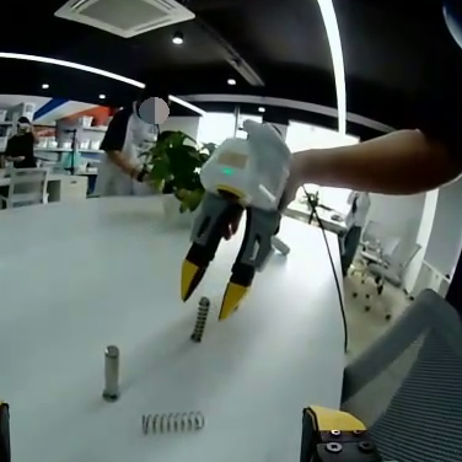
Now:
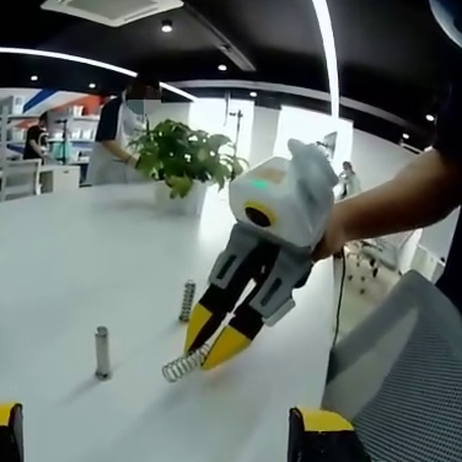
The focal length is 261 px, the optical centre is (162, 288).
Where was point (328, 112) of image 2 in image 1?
[335, 128]
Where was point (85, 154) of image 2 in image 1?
[93, 165]
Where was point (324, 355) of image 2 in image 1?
[339, 370]
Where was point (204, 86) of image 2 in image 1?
[213, 100]
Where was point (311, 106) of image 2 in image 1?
[318, 122]
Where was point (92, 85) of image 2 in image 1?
[102, 96]
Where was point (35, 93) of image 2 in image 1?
[45, 102]
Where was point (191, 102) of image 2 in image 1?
[199, 116]
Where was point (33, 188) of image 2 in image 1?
[40, 197]
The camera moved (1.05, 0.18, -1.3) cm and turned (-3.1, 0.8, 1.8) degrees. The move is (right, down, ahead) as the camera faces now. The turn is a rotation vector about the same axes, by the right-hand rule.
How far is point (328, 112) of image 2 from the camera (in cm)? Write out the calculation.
Match in image 1: (335, 128)
Lens distortion: too large to triangulate
Depth ≈ 319.1 cm
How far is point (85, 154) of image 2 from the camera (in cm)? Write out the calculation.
Match in image 1: (93, 165)
Lens distortion: too large to triangulate
Depth ≈ 402.2 cm
